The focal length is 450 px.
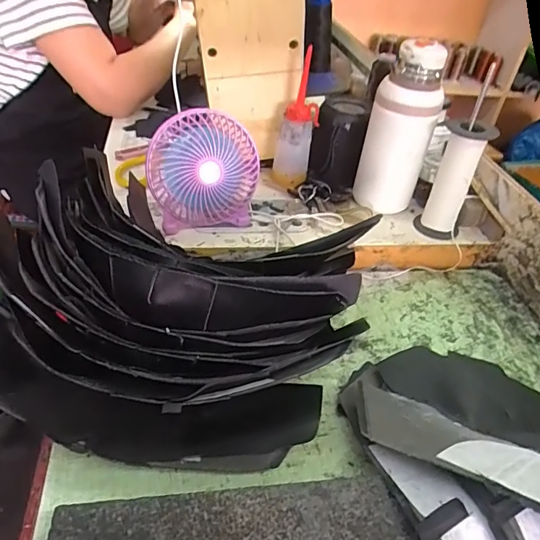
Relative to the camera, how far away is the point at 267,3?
0.55 meters

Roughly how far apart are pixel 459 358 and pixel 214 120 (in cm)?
37.7

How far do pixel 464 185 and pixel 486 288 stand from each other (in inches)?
5.28

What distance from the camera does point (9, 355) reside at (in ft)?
1.23

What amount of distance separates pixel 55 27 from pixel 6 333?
0.58 meters

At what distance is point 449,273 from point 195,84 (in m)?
0.71

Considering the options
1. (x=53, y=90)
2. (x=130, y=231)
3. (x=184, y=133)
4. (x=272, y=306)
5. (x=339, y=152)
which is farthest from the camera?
(x=53, y=90)

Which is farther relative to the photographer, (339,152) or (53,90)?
(53,90)

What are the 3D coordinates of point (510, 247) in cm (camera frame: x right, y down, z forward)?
(31.3, -2.9, 59.1)

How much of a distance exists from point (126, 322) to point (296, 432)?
16.2 cm

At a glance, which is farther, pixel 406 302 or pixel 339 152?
pixel 339 152

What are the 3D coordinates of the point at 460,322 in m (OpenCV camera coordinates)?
(0.219, 0.061, 0.525)

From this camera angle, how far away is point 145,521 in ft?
0.99

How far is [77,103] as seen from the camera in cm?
82.9

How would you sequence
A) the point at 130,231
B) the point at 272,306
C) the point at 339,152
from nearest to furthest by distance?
the point at 272,306 → the point at 130,231 → the point at 339,152

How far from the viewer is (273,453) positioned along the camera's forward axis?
351mm

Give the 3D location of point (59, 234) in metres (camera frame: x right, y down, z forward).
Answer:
(-0.179, -0.031, 0.387)

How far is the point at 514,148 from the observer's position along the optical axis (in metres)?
1.98

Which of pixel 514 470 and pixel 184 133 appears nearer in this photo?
pixel 514 470

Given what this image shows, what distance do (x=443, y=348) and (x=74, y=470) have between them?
14.63 inches

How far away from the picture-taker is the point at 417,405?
39.2 cm

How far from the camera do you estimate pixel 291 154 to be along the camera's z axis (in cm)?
64.0

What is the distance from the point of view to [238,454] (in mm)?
350
